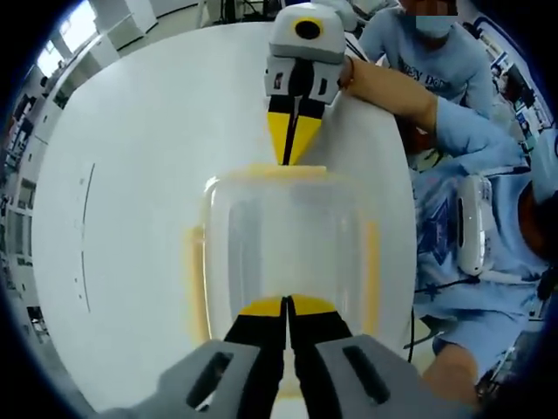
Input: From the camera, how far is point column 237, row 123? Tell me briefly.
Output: I'd estimate 230 millimetres.
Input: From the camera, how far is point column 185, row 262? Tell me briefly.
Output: Close to 192 millimetres.
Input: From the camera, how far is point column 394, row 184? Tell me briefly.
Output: The depth is 229 millimetres.
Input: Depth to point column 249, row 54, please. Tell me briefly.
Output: I'd say 266 millimetres.
